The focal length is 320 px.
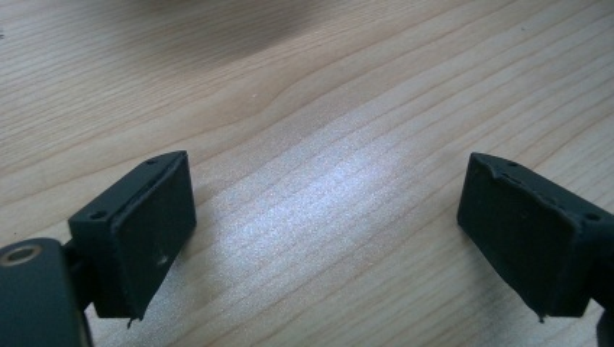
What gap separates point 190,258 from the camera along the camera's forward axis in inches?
3.77

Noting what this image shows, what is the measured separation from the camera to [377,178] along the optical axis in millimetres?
107

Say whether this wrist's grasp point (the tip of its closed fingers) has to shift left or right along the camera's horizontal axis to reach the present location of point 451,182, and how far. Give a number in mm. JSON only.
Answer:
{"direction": "right", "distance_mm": 39}

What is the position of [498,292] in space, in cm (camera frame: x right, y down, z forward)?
(5.7, 3.6, 9.3)

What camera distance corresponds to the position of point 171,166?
0.082 m

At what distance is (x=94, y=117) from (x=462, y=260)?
137 mm

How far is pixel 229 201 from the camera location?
0.103 meters

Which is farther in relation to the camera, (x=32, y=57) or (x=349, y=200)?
(x=32, y=57)

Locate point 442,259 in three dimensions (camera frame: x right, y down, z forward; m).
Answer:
(0.042, 0.027, 0.097)

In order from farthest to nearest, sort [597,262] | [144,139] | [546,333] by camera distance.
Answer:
[144,139] > [546,333] > [597,262]

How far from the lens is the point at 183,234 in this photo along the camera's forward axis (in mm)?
90

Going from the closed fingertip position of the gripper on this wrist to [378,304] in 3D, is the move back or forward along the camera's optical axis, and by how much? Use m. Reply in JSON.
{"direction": "back", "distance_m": 0.020}

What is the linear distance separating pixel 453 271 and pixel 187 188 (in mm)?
83

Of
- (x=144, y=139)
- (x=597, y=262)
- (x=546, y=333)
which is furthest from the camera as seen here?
(x=144, y=139)

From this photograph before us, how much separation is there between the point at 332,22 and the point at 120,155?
3.99 inches

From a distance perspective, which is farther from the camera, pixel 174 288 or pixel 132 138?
pixel 132 138

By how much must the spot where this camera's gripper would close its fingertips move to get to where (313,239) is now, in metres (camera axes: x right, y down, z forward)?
(-0.008, 0.019, -0.013)

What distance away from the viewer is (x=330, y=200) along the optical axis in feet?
0.341

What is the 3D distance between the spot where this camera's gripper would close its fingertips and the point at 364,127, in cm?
2.2

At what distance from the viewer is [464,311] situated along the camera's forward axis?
9.1cm

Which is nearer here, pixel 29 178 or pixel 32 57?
pixel 29 178

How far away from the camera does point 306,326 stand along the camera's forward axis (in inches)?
3.49

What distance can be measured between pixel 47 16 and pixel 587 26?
0.238 m

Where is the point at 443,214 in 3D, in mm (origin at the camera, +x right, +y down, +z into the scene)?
(45, 13, 103)

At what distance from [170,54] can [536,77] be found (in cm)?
15.0

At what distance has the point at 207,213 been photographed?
0.333 feet

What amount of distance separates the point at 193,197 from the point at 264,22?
0.085 metres
